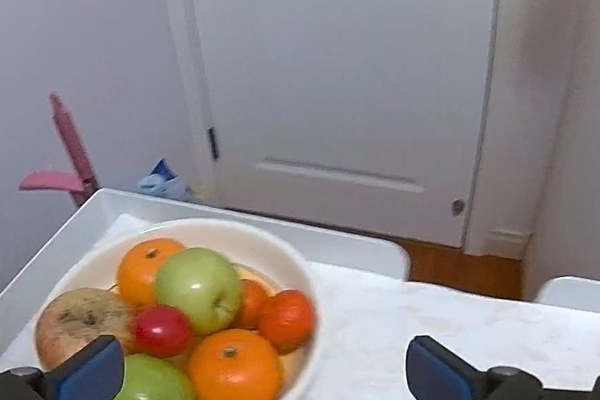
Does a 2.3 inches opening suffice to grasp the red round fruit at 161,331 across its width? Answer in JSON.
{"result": true}

